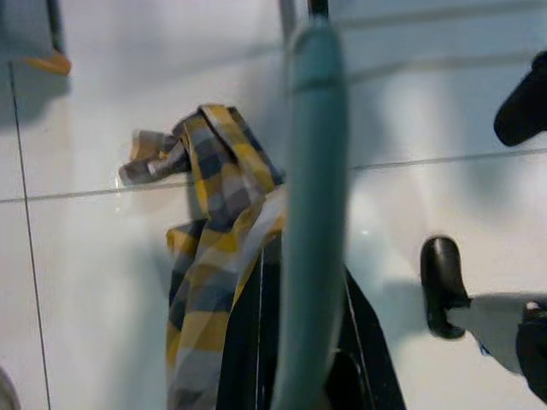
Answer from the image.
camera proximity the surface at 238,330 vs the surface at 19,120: The surface at 238,330.
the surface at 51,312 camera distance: 681 mm.
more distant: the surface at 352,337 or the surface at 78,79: The surface at 78,79.
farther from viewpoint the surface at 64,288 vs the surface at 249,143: The surface at 64,288.
